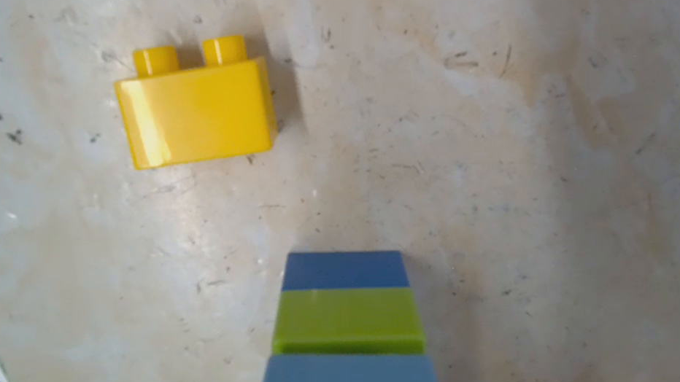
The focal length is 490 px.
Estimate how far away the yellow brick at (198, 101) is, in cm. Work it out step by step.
Actual size: about 3.3 cm
Opposite edges: (122, 113), (270, 90)
Size in pixels = sqrt((270 - 122)^2 + (113 - 90)^2) = 150 px
Depth = focal length * actual size / size in pixels = 490 * 3.3 / 150 = 10.8 cm
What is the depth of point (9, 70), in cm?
11.9
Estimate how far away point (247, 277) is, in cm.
13.5
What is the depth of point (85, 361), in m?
0.140
